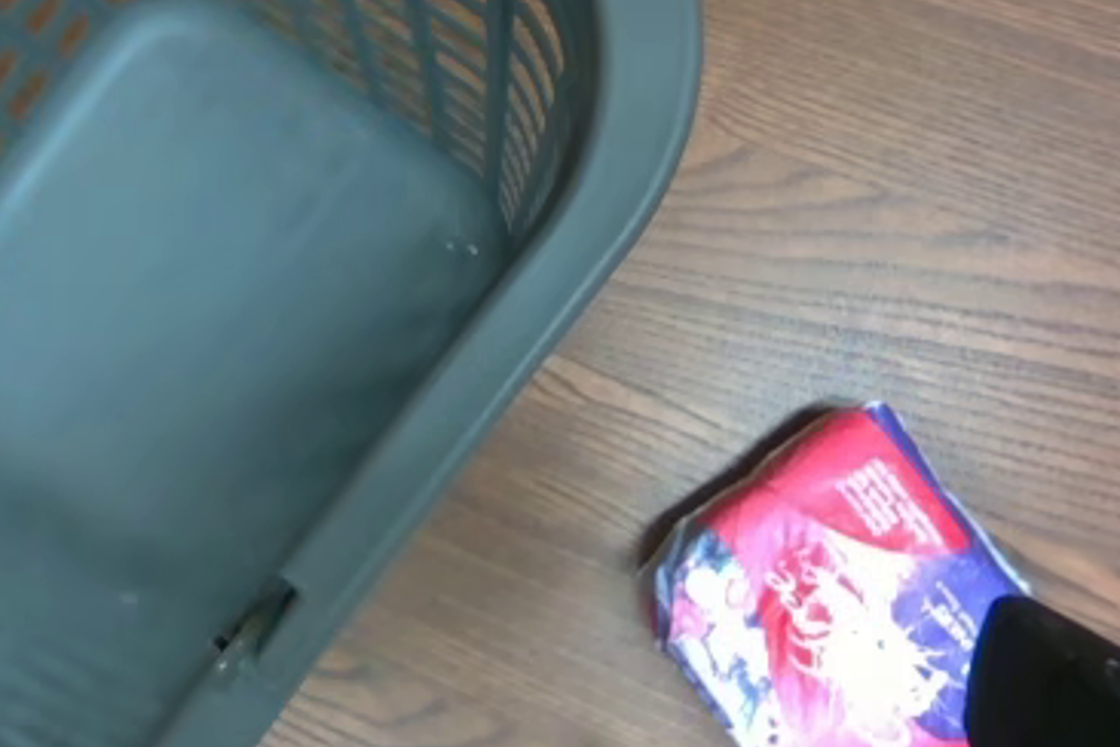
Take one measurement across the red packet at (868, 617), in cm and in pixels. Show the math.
Actual size ≈ 12.0 cm
Opposite edges: (728, 724), (980, 534)
Size in pixels = sqrt((980 - 728)^2 + (724 - 534)^2) = 316 px
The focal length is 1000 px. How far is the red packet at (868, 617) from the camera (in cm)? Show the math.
Depth = focal length * actual size / size in pixels = 1000 * 12.0 / 316 = 38.0 cm
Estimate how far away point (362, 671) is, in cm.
45.4
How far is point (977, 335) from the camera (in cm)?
43.4
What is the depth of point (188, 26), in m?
0.470
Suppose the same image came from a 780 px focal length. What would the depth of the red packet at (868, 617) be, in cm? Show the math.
Depth = focal length * actual size / size in pixels = 780 * 12.0 / 316 = 29.6 cm
